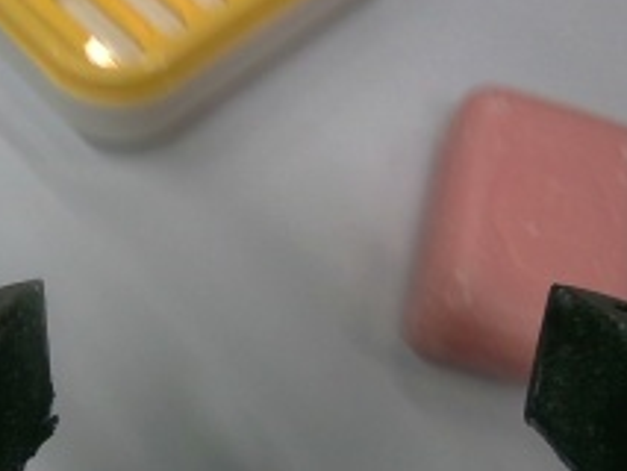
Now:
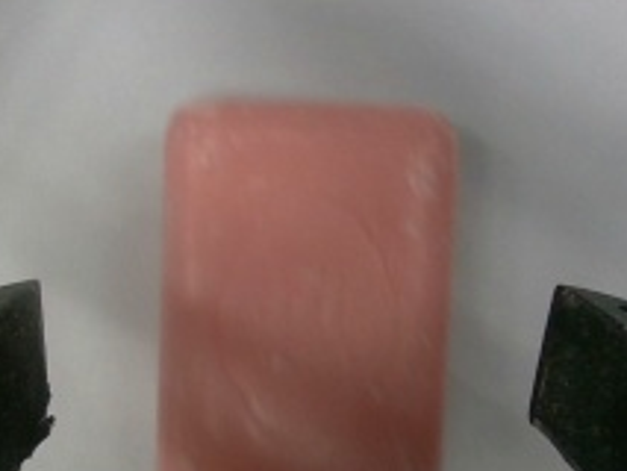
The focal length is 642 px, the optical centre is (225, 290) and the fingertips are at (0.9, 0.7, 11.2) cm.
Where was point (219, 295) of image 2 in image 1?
[494, 185]
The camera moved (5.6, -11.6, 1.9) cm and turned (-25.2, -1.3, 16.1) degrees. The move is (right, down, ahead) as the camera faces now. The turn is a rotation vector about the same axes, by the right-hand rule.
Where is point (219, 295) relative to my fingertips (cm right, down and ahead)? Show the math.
Same point in image 1: (494, 185)
Lens distortion: small
With the camera's turn undone = (494, 185) rotated by (25.2, 1.3, -16.1) degrees = (480, -250)
Parallax in y = -250 - 295 = -545 px
Pixels from centre = -250 - 290 = -540 px
Depth = (focal length × move down - pixels from centre × move ahead) / parallax = (642 × (-11.6) - (-540) × 1.9) / (-545) = (-7447.2 - (-1026)) / (-545) = -6421.2 / (-545) = 11.8 cm
Right of the camera = (x - centre x) × depth / focal length = (219 - 225) × 11.8 / 642 = -0.1 cm
Down from the camera = (y - centre y) × depth / focal length = (295 - 290) × 11.8 / 642 = 0.1 cm
Offset = (right, down, depth) - fingertips = (-0.1, 0.1, 11.8) - (0.9, 0.7, 11.2) = (-1.0, -0.6, 0.6) cm
Would closing now pinch that exact spot? maybe
